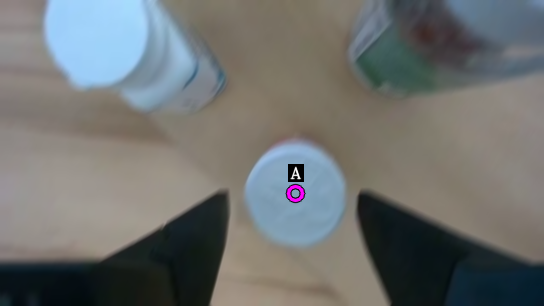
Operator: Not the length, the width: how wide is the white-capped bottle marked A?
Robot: My estimate is 3.8 cm.
